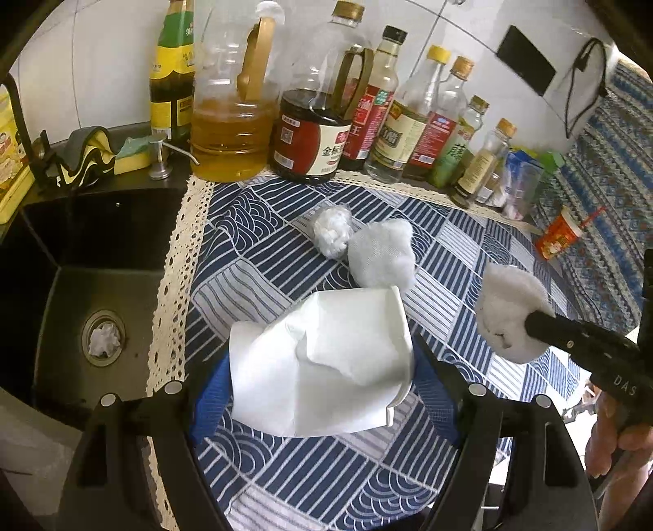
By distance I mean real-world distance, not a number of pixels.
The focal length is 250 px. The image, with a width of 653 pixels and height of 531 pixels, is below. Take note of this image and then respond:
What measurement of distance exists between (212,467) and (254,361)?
12.8cm

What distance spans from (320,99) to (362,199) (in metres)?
0.156

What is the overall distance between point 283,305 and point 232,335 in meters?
0.129

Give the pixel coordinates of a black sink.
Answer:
(94, 286)

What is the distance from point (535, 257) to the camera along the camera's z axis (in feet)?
1.462

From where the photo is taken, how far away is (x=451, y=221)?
39.6 cm

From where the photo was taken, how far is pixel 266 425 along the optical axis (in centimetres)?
10.2

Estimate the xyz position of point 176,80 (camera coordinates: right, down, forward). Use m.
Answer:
(-0.193, -0.246, 0.207)

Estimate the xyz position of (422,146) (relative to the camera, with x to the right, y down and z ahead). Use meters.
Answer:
(0.161, -0.215, 0.371)

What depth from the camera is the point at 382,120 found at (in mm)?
325

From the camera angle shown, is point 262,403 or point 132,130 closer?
point 262,403

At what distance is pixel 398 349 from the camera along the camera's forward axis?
0.349 feet

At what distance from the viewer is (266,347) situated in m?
0.101

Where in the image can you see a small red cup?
[559,239]

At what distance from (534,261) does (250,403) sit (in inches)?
24.13

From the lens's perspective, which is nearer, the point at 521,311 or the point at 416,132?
the point at 521,311

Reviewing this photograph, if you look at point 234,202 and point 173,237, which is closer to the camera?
point 173,237

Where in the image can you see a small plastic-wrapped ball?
(333, 233)

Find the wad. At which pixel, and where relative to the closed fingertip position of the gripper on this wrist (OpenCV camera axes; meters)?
(510, 311), offset (0.133, -0.007, 0.015)

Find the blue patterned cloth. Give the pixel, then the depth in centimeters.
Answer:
(327,482), 14.9 centimeters

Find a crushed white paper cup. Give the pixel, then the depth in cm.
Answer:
[327, 364], 10.4 cm

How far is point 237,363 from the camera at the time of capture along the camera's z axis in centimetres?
9.4

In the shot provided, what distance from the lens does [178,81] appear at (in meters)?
0.209
